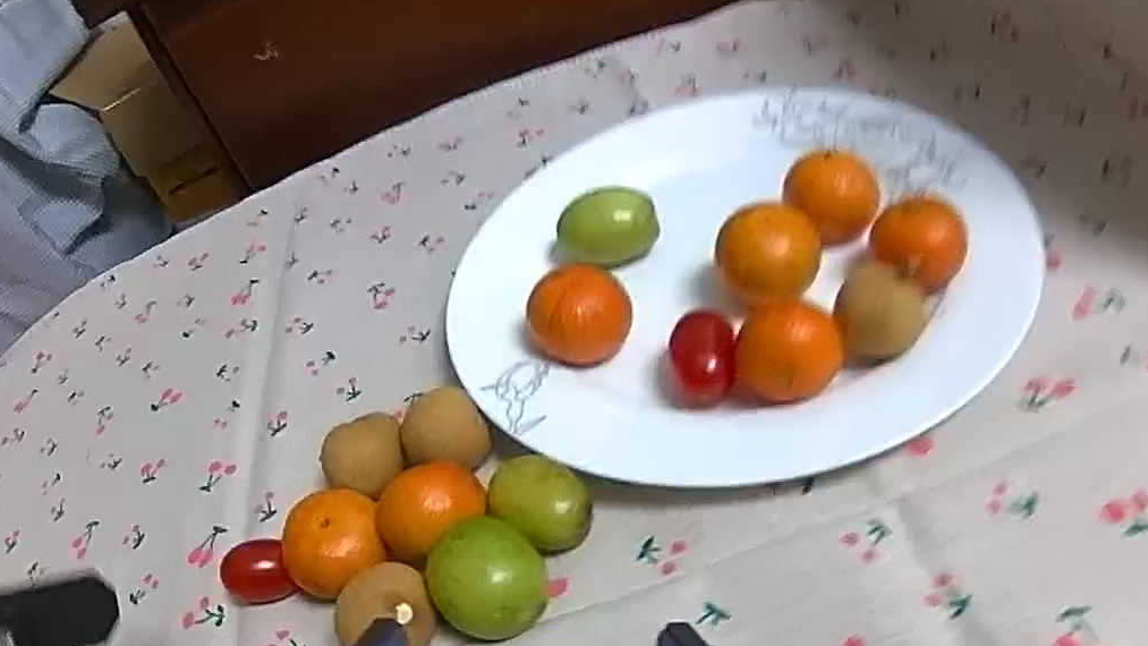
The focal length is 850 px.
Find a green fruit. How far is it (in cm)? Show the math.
Pixel: (609, 224)
Edges: (557, 227), (660, 227)
Size in the image = 660 - 557 = 103 px
Physical size ≈ 3.6 cm
Depth = focal length · physical size / size in the image = 850 · 3.6 / 103 = 29.7 cm
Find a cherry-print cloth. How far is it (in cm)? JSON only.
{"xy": [1107, 587], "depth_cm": 16.5}
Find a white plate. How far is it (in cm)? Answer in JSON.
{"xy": [994, 360], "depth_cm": 20.6}
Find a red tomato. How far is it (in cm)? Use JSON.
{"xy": [257, 570], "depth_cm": 24.9}
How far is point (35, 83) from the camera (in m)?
0.58
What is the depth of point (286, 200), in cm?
43.7
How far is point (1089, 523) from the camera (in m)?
0.18
